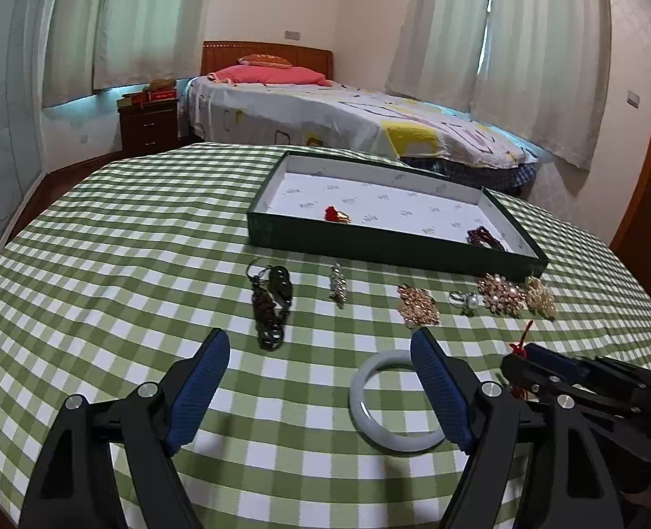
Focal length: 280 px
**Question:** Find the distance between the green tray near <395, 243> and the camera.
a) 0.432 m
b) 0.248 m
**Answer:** b

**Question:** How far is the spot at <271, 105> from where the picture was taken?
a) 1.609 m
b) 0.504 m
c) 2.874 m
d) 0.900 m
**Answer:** d

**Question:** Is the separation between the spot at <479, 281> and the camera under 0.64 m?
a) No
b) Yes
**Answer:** b

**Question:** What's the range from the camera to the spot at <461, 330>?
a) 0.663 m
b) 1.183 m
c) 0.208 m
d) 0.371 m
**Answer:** c

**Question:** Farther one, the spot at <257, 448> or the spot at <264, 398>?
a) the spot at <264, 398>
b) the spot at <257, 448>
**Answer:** a

